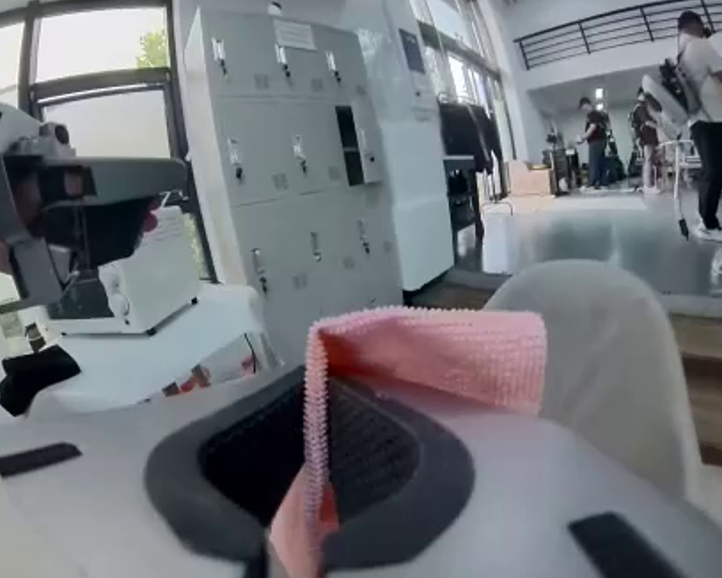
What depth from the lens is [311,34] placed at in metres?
0.915

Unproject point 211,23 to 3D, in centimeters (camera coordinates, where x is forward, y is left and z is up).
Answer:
(62.7, 55.9, 103.4)

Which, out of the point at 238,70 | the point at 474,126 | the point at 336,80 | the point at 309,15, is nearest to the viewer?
the point at 238,70

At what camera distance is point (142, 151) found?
3.817 ft

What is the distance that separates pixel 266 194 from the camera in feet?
3.194

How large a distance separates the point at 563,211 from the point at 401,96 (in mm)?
2346

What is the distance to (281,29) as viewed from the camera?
81.4 centimetres

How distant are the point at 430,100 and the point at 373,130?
1.578 m

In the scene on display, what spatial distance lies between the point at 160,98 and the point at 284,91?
987 millimetres

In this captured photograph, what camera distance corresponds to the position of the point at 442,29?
2766mm

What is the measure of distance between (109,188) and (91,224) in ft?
0.185

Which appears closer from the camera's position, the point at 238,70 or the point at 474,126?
the point at 238,70

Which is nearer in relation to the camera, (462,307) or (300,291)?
(300,291)

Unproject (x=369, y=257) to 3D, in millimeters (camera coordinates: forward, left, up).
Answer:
(1415, -49, 162)

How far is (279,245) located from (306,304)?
0.302 m

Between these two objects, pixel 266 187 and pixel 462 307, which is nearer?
pixel 266 187

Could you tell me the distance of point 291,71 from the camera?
90.7 cm

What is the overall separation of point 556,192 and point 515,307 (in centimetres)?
506.6

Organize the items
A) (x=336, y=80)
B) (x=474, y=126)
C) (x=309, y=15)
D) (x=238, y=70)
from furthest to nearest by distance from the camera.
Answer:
(x=474, y=126), (x=309, y=15), (x=336, y=80), (x=238, y=70)

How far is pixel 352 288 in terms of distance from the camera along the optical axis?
137.5 centimetres

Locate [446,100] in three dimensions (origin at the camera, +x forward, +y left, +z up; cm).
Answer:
(242.5, -99.6, 197.6)

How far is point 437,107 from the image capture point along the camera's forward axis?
2340 mm

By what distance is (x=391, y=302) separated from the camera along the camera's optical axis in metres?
1.600
